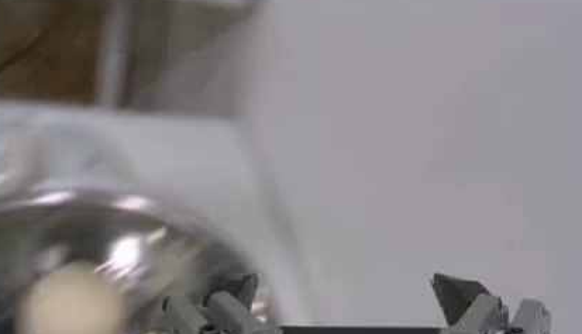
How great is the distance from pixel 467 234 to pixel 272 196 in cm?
42.0

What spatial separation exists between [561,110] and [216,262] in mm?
312

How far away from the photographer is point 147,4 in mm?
1397

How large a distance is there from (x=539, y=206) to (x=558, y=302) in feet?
0.247

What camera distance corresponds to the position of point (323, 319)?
643 mm

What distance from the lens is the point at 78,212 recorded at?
426mm

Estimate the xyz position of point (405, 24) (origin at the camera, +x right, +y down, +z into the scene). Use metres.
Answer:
(0.129, -0.160, 0.512)

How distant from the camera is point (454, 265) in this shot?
1.422ft

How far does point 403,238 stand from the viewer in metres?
0.501

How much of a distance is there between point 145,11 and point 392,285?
1.207 metres

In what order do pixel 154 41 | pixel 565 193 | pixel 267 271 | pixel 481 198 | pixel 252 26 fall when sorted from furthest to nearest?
pixel 154 41 → pixel 252 26 → pixel 267 271 → pixel 481 198 → pixel 565 193

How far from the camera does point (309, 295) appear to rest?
0.671 m

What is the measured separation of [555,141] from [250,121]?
2.007 feet

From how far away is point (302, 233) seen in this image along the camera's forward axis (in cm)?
69.7

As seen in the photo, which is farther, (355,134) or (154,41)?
(154,41)

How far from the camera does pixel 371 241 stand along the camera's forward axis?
0.550m

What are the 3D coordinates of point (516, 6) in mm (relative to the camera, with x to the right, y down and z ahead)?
(194, -138, 383)

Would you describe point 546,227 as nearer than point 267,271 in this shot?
Yes

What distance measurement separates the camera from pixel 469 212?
1.377 ft

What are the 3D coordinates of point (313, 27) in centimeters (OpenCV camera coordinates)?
(3.5, -20.9, 69.5)

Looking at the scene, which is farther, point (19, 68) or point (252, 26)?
point (19, 68)

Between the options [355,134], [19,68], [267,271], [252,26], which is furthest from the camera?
[19,68]

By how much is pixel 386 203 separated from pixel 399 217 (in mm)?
27
